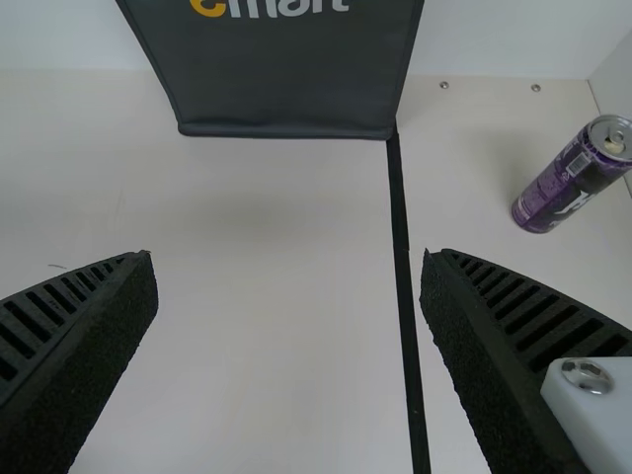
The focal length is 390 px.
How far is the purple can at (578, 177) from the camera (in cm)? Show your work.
Actual size ≈ 5.6 cm
Edge pixels: (559, 153), (593, 196)
Size in pixels = √((593 - 559)² + (196 - 153)²) = 55 px
Depth = focal length × actual size / size in pixels = 390 × 5.6 / 55 = 39.7 cm
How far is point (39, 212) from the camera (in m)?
0.486
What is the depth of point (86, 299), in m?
0.088
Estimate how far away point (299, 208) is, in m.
0.493
